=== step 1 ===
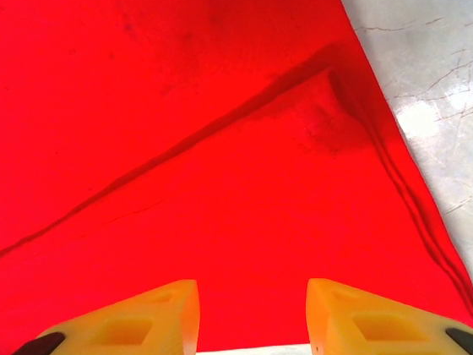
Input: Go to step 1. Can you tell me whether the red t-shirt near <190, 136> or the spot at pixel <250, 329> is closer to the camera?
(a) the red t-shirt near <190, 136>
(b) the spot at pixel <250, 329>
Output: a
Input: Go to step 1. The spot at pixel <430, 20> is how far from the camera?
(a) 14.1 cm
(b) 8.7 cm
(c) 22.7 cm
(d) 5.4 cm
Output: b
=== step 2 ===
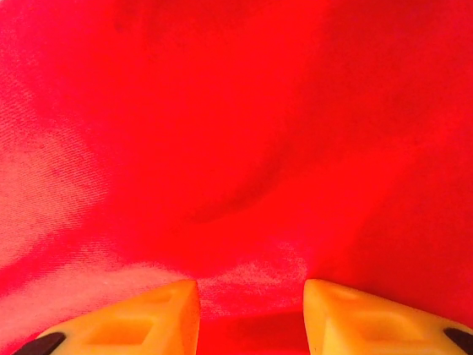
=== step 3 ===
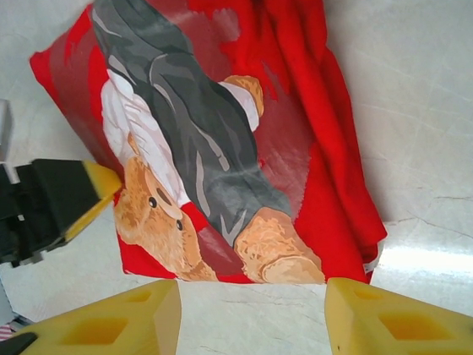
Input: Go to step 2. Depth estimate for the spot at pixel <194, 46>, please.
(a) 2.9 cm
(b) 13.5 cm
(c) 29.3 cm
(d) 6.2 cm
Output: d
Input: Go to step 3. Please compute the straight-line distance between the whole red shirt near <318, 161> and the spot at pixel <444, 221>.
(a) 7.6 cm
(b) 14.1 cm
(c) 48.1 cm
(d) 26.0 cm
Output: a
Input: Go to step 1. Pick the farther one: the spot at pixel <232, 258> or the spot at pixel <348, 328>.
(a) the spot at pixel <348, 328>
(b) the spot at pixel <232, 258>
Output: b
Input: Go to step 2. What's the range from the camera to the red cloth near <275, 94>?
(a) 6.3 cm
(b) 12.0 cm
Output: a
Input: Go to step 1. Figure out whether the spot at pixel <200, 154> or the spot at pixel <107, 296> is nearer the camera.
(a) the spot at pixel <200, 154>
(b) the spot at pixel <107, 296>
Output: a
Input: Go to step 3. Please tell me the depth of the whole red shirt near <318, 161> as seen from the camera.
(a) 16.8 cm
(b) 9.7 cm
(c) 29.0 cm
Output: a
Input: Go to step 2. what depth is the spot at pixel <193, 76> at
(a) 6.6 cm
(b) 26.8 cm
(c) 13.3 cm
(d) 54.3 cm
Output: a
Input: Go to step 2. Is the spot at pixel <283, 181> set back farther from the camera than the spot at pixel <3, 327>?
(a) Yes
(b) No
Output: b
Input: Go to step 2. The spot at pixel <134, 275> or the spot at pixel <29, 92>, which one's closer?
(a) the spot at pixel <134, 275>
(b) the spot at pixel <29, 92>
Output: b
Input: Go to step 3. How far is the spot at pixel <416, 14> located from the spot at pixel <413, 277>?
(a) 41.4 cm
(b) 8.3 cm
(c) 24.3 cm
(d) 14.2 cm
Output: d
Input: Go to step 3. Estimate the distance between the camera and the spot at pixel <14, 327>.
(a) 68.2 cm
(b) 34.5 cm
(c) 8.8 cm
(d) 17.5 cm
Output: a
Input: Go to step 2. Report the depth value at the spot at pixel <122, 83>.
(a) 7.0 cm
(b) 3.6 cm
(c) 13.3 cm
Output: a
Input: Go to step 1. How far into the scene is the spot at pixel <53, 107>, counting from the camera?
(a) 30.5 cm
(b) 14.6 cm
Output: b
